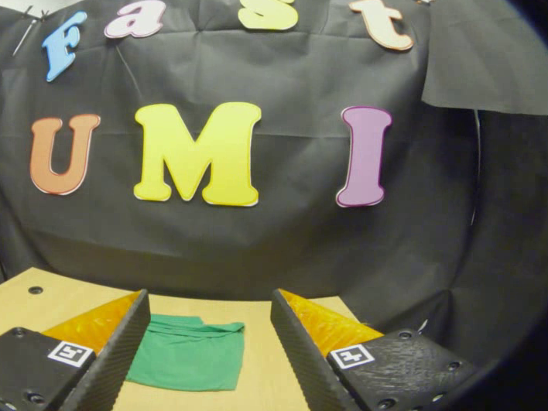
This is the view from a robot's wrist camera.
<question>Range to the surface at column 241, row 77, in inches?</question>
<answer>24.6</answer>
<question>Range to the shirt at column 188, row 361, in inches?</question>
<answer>16.5</answer>
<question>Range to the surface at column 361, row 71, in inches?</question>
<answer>25.5</answer>
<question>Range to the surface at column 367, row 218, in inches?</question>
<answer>28.5</answer>
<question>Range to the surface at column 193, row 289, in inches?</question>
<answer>27.6</answer>
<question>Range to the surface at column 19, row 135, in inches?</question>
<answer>19.8</answer>
